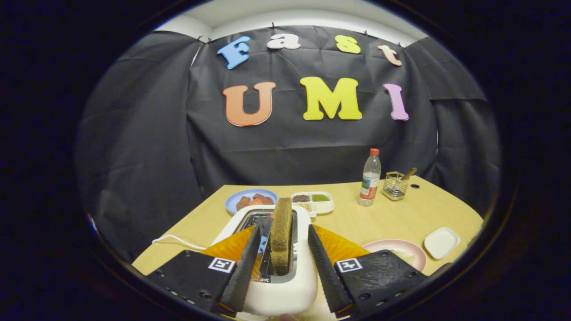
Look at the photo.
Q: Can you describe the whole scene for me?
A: A light wooden table stands in front of black curtains decorated with big colourful letters reading "Fast UMI". On it are a white toaster, a plastic bottle with a red cap, a small wire holder, and several plates and dishes, some with food on them. Two dark gripper fingers with orange parts and square black-and-white markers reach in from the bottom.
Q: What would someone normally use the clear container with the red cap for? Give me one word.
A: Drinking
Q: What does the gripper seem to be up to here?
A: It seems to be handling a slice of bread at the toaster, either putting it in or taking it out.
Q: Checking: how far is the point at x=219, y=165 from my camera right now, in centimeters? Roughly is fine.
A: 82cm
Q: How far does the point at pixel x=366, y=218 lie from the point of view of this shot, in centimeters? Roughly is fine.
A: 39cm
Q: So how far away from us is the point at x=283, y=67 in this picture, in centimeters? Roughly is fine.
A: 71cm
